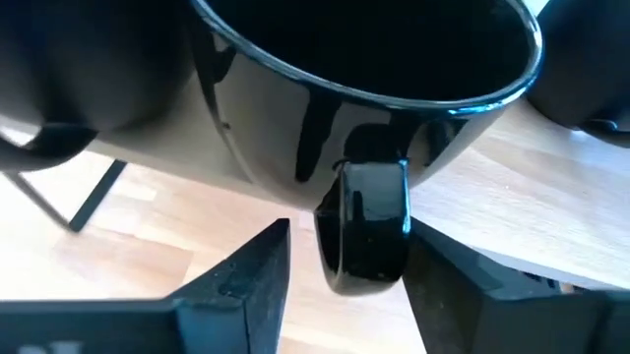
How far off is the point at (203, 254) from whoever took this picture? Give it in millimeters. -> Looking through the camera, the point at (203, 254) is about 274 millimeters away.
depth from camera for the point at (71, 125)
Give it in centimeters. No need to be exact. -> The point at (71, 125) sits 12 centimeters from the camera.
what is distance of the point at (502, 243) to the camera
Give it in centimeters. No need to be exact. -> The estimated depth of the point at (502, 243) from the camera is 16 centimeters.
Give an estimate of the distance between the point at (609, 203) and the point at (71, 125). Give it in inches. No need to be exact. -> The point at (609, 203) and the point at (71, 125) are 11 inches apart.
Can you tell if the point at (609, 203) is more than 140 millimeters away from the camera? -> Yes.
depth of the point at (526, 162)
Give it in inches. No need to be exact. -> In camera coordinates, the point at (526, 162) has a depth of 8 inches.
